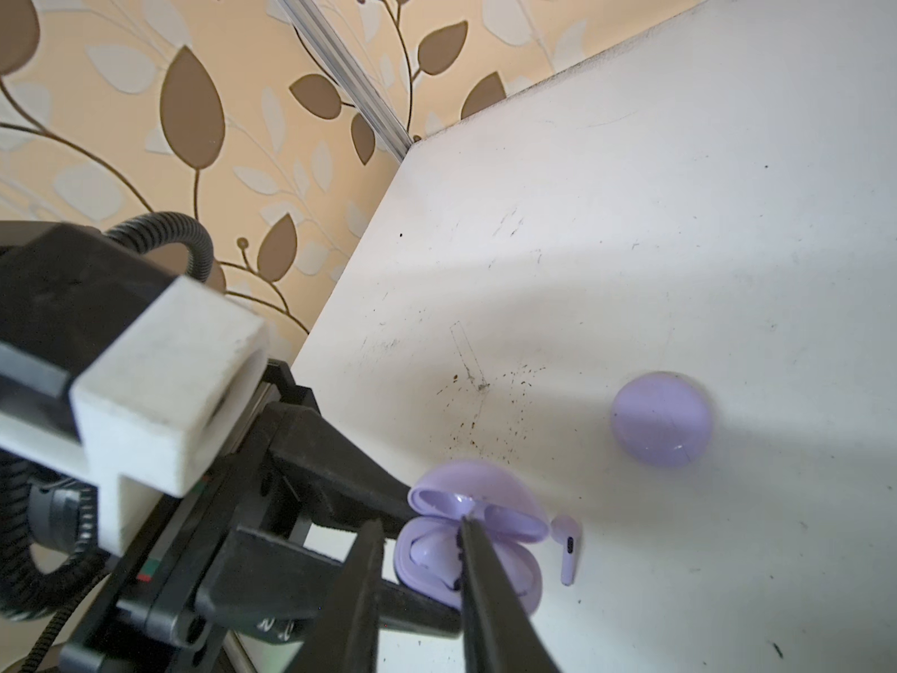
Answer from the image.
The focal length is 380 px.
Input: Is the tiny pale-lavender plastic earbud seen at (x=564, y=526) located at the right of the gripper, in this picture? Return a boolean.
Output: True
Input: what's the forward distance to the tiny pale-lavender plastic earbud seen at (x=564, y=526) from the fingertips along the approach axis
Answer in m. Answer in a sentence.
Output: The forward distance from the fingertips along the gripper's axis to the tiny pale-lavender plastic earbud seen at (x=564, y=526) is 0.087 m.
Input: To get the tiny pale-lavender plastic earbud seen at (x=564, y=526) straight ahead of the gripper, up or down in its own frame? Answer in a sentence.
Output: For pointing at the tiny pale-lavender plastic earbud seen at (x=564, y=526), the required vertical shift in the gripper's frame is down.
